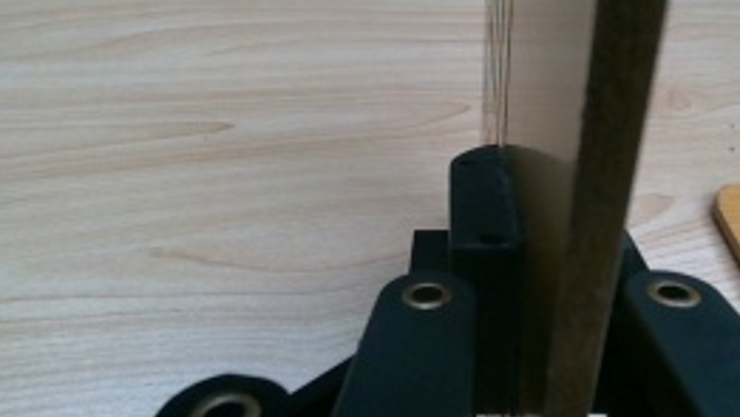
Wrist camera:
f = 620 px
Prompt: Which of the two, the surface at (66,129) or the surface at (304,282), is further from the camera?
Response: the surface at (66,129)

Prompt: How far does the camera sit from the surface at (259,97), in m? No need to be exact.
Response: ~0.26 m

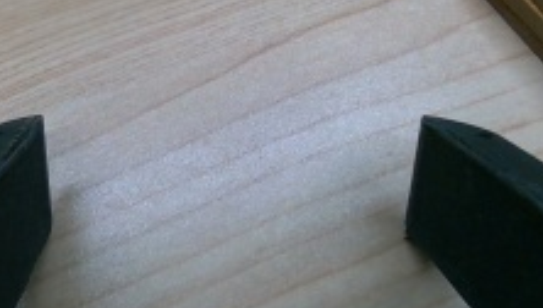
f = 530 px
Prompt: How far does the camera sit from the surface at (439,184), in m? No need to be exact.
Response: ~0.09 m

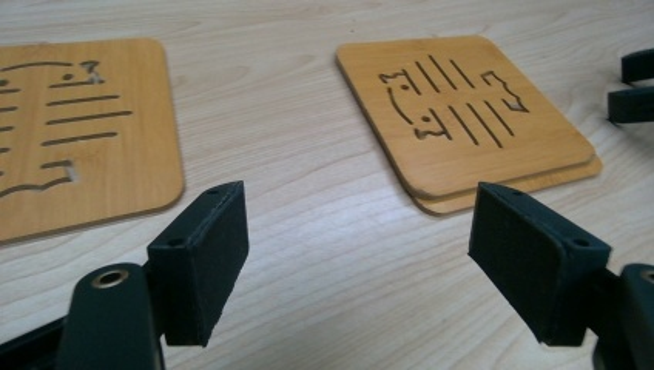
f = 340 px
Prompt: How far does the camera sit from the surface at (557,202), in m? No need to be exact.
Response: ~0.20 m

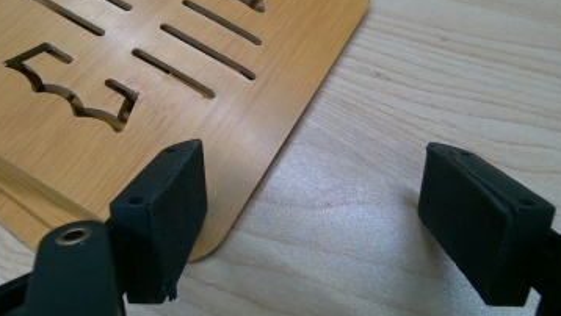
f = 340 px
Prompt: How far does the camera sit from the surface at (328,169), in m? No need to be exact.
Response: ~0.11 m

